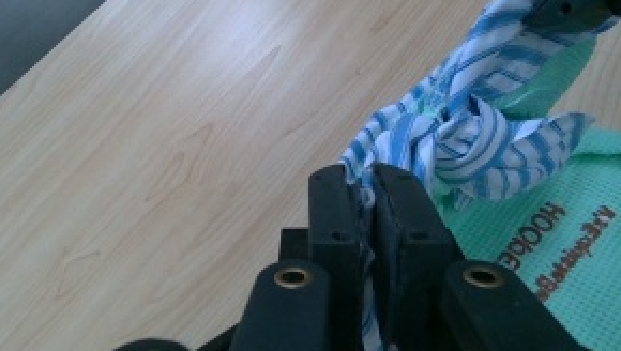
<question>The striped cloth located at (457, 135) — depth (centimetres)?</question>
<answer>11.3 centimeters</answer>
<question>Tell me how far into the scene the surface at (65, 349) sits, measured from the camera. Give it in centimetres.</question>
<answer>23.2 centimeters</answer>
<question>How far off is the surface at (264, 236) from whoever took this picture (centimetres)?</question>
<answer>23.9 centimeters</answer>
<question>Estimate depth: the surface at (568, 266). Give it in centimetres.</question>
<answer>19.4 centimeters</answer>
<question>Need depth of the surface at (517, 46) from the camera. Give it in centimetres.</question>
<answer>13.6 centimeters</answer>
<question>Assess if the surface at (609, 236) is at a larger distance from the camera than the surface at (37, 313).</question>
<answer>no</answer>
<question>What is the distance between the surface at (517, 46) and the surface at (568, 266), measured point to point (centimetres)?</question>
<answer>10.7 centimeters</answer>
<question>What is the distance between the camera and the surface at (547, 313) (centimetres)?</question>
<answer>6.1 centimeters</answer>
